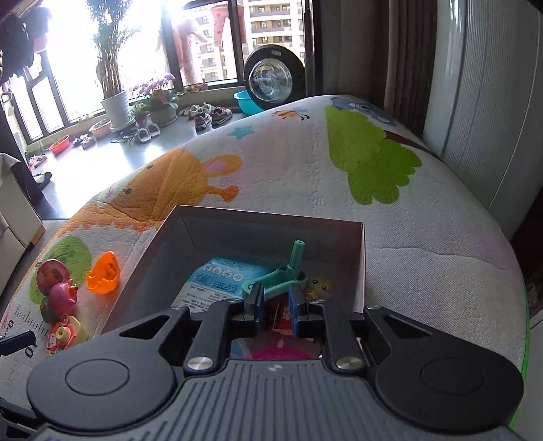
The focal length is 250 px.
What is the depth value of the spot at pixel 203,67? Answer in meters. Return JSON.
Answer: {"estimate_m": 2.14}
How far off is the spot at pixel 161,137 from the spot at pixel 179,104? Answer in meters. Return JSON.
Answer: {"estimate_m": 0.57}
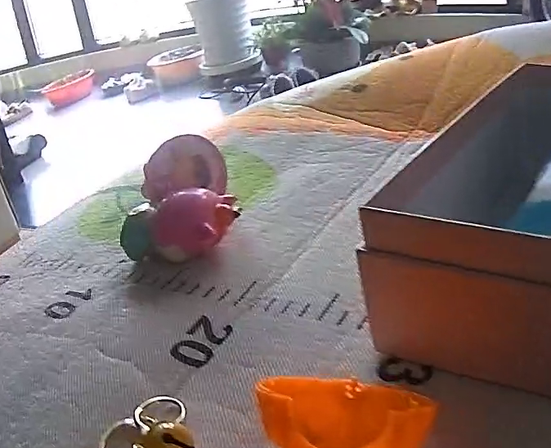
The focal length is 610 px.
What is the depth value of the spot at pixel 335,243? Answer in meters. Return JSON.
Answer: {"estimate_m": 0.34}
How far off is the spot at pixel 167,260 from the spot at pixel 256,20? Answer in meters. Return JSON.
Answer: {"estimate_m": 2.69}
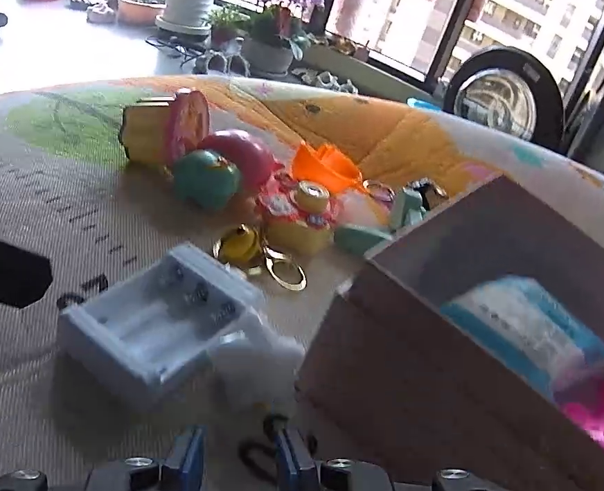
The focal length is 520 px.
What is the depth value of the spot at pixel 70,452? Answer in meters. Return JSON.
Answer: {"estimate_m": 0.15}
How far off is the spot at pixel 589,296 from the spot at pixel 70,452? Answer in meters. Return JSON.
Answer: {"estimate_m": 0.30}
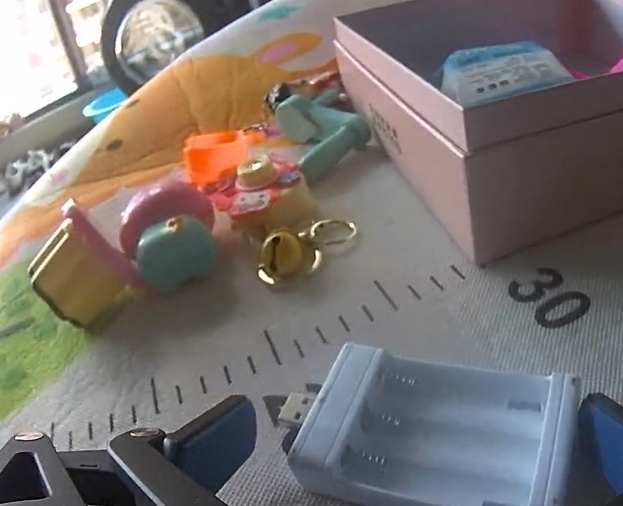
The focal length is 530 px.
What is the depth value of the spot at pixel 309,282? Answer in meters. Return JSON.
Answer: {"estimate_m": 0.23}
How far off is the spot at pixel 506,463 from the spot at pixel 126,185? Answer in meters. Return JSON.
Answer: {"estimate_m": 0.32}
